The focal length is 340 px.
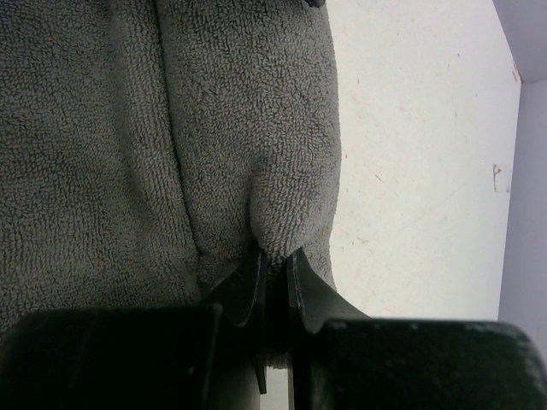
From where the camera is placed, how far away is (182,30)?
123mm

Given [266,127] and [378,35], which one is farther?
[378,35]

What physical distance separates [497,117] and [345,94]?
1.364 ft

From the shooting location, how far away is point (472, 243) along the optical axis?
451 mm

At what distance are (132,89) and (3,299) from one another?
0.290 feet

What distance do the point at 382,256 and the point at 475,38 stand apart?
38.7cm

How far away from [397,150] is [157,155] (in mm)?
246

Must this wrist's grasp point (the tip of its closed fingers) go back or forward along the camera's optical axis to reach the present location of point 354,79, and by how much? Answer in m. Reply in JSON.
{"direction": "forward", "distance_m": 0.120}

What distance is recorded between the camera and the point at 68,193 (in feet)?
0.412

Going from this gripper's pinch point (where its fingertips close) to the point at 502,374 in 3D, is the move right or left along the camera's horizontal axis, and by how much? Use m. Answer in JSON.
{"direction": "right", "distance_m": 0.022}

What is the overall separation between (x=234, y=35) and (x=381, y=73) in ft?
0.703

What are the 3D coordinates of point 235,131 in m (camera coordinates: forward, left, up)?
(0.126, 0.017, 0.029)

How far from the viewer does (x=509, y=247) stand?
0.590 m

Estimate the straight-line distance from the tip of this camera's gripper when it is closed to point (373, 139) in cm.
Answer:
17.7

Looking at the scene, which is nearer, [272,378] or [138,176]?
[138,176]

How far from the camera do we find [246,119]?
0.125 m

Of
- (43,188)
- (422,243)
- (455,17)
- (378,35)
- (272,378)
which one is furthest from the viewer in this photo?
(455,17)

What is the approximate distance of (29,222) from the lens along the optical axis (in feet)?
0.392

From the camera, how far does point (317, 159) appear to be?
129mm

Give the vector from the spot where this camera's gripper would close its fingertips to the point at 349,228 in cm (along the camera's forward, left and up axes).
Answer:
(11.2, -5.5, 0.4)

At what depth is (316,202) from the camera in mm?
128

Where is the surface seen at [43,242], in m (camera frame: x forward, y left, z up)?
(0.122, 0.087, -0.012)

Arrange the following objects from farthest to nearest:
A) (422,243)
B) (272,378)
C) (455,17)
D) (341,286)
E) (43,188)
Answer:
(455,17), (422,243), (341,286), (272,378), (43,188)

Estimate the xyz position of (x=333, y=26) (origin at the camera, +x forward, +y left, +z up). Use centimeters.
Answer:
(25.2, -4.0, 13.9)

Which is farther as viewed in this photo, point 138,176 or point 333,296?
point 138,176

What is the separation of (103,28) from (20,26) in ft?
0.087

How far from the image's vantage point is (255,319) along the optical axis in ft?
0.219
